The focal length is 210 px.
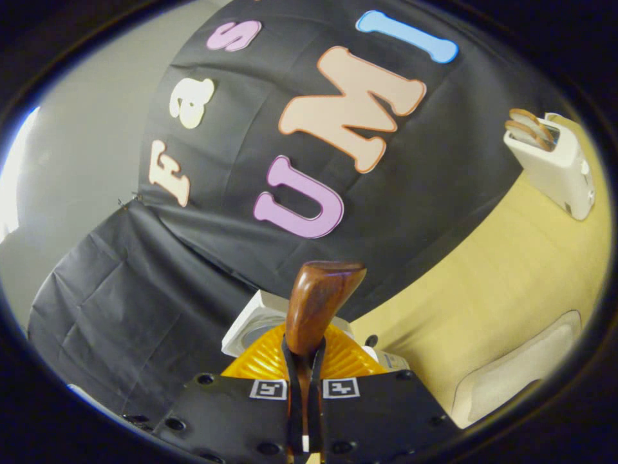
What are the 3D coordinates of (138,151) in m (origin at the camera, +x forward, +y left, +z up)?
(0.688, 0.848, 0.470)

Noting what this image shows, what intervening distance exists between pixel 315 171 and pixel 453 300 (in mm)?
550

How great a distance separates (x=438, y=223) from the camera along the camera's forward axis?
0.547 meters

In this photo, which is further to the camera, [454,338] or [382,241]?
[382,241]

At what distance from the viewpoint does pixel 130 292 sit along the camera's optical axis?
1.980 ft

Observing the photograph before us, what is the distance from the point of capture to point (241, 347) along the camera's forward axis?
0.976 ft

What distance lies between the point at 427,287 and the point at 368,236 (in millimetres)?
263

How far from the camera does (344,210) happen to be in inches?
24.35

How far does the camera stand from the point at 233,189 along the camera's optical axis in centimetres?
67.7

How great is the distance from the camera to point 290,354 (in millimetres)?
91

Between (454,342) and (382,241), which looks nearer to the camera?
(454,342)

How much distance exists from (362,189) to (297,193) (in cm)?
19.7

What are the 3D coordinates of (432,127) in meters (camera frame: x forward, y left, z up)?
(0.406, -0.327, 0.313)

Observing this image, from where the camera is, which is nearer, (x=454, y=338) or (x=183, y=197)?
(x=454, y=338)

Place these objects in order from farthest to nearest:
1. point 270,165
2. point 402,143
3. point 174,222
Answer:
1. point 174,222
2. point 270,165
3. point 402,143

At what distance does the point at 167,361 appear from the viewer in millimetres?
612

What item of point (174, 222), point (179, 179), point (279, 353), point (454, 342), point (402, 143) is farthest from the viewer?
point (174, 222)

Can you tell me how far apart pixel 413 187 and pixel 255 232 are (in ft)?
1.877

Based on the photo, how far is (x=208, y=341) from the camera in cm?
65.7

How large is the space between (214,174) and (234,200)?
13.6cm

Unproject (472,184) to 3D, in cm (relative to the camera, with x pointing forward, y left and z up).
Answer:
(44.4, -47.8, 16.0)

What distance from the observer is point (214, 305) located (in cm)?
71.7

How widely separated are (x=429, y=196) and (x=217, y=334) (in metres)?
0.917
